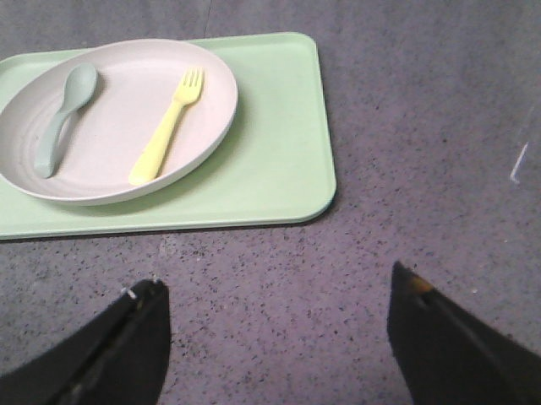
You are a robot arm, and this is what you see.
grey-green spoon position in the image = (62, 117)
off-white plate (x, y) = (118, 117)
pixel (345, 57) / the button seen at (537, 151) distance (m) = not in the image
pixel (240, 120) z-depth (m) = 0.398
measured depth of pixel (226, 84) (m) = 0.411
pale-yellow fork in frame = yes
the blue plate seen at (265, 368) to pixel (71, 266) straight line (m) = no blue plate in view
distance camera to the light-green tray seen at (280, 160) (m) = 0.359
